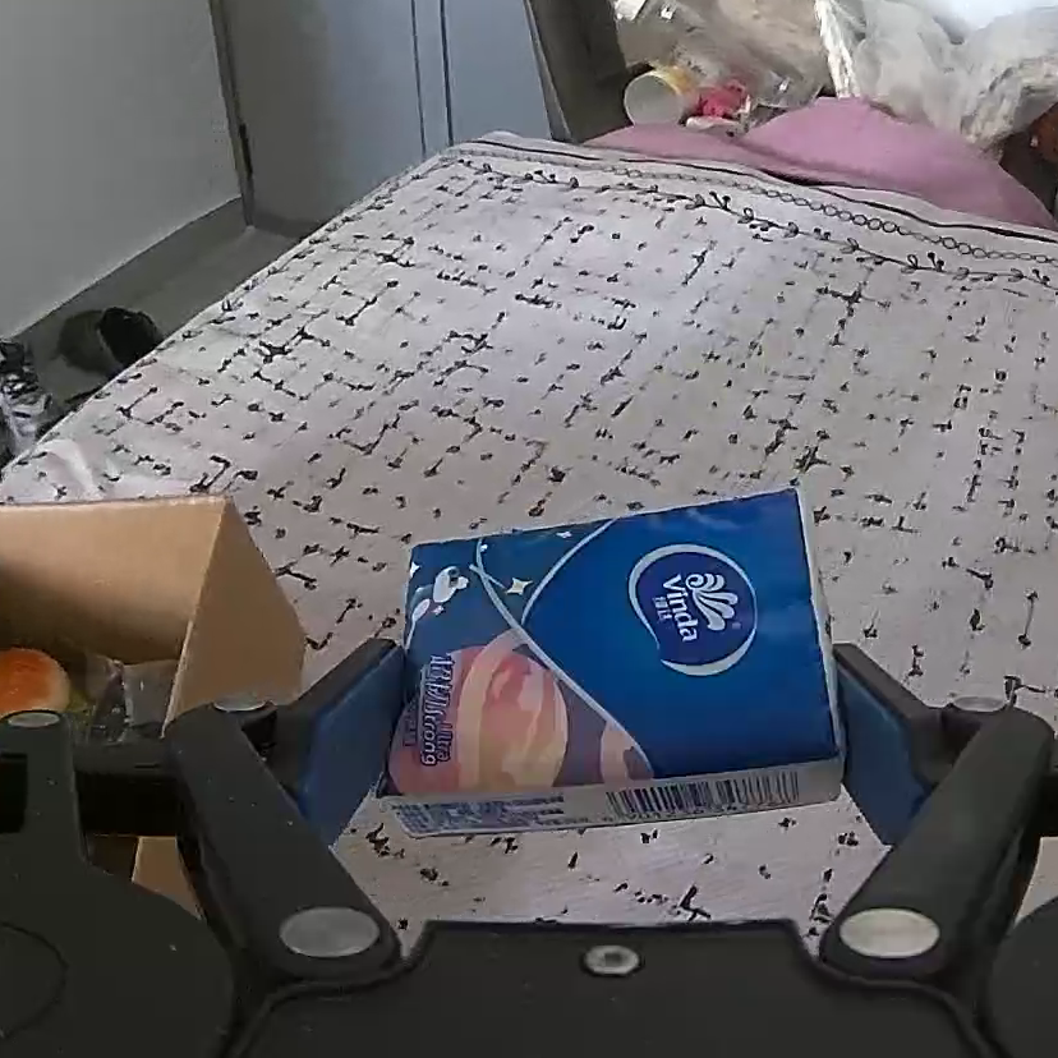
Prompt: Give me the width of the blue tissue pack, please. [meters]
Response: 0.06m

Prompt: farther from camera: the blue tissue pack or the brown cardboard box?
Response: I'd go with the brown cardboard box.

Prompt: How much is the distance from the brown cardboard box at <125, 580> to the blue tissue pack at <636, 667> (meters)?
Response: Looks like 0.26m.

